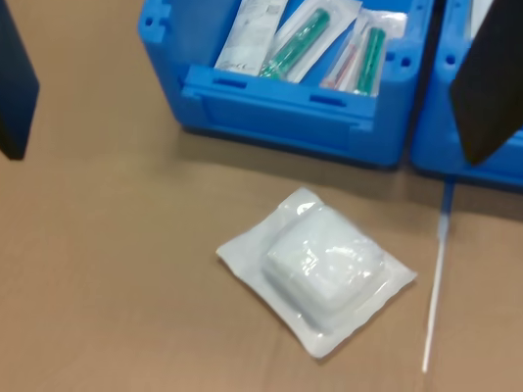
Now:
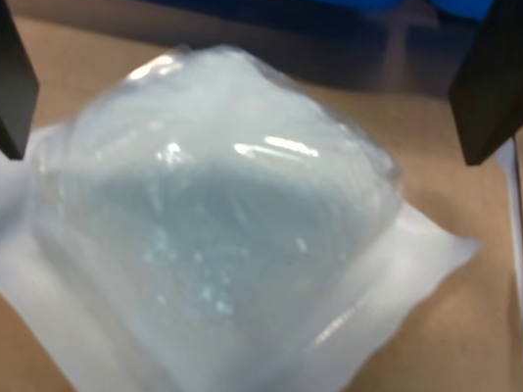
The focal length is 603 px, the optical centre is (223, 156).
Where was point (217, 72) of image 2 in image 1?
[321, 220]
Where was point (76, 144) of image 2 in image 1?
[279, 251]
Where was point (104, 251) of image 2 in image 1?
[291, 285]
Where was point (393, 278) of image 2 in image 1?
[384, 289]
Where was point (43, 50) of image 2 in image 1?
[246, 187]
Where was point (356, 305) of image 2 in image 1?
[370, 298]
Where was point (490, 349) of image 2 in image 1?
[418, 311]
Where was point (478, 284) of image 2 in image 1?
[418, 289]
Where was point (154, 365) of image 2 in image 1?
[308, 317]
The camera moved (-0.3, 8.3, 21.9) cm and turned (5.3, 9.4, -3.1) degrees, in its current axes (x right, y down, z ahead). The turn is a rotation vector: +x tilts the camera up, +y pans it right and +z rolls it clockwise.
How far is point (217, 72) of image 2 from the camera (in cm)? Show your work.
Same point in image 1: (321, 220)
Lens distortion: small
Corrected for the turn = (321, 220) rotated by (-5.3, -9.4, 3.1) degrees = (217, 279)
Shift in y = 279 − 72 = 207 px
Pixels from centre = 279 − 156 = 123 px
Depth = (focal length × move down − pixels from centre × move ahead) / shift = (603 × 8.3 − 123 × 21.9) / 207 = (5004.9 − 2693.7) / 207 = 2311.2 / 207 = 11.2 cm
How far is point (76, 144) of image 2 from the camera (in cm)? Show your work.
Same point in image 1: (279, 251)
Lens distortion: small
Corrected for the turn = (279, 251) rotated by (-5.3, -9.4, 3.1) degrees = (173, 309)
Shift in y = 309 − 144 = 165 px
Pixels from centre = 309 − 156 = 153 px
Depth = (focal length × move down − pixels from centre × move ahead) / shift = (603 × 8.3 − 153 × 21.9) / 165 = (5004.9 − 3350.7) / 165 = 1654.2 / 165 = 10.0 cm
